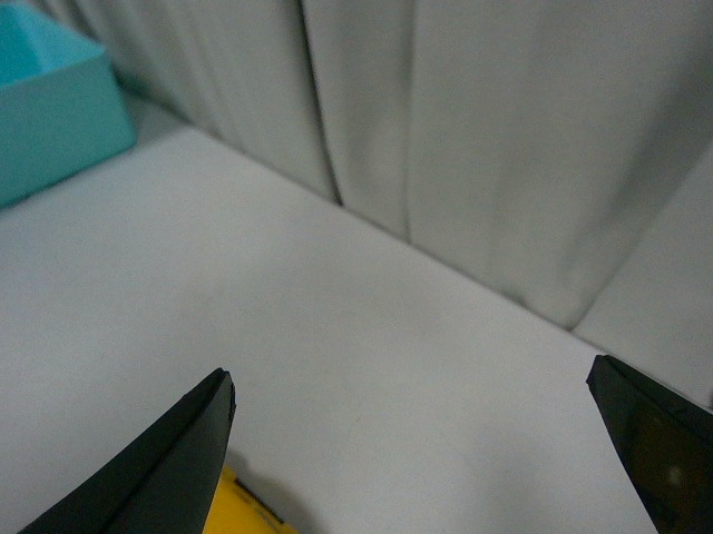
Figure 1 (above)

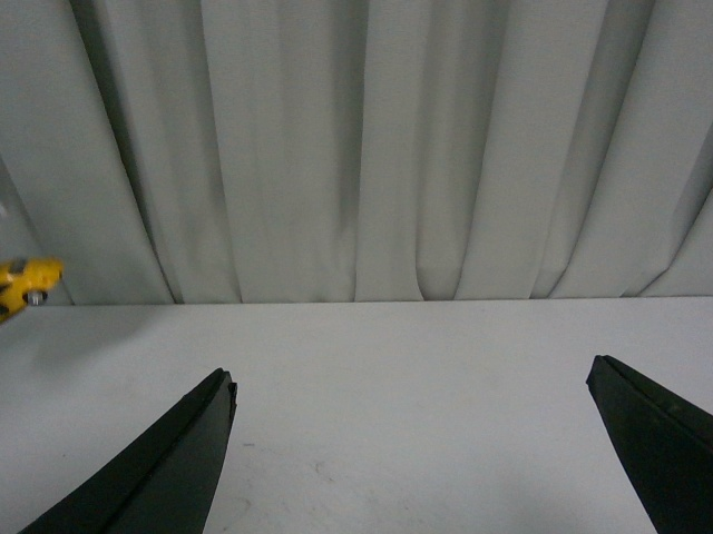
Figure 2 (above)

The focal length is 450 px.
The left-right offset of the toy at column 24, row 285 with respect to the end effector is 28.7 centimetres to the left.
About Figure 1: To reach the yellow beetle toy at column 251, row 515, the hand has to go left.
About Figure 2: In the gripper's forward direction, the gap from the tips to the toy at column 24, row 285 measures 23.6 centimetres.
